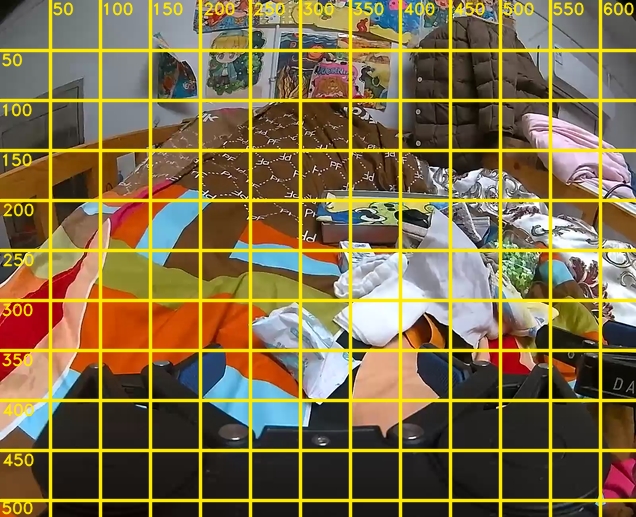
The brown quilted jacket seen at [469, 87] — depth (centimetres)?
80.5 cm
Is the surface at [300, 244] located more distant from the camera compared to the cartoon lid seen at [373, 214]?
nope
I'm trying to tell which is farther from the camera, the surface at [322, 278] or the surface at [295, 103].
the surface at [295, 103]
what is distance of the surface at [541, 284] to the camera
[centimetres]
39.6 cm
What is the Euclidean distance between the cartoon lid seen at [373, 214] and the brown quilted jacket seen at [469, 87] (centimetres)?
67.7 cm
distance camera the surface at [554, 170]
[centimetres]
55.6 cm
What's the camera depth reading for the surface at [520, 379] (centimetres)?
8.2 cm
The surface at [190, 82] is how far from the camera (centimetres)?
98.3 cm
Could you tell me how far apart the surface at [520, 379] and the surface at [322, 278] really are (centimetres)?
32.9 cm
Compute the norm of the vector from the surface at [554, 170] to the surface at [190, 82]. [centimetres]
135.1 cm
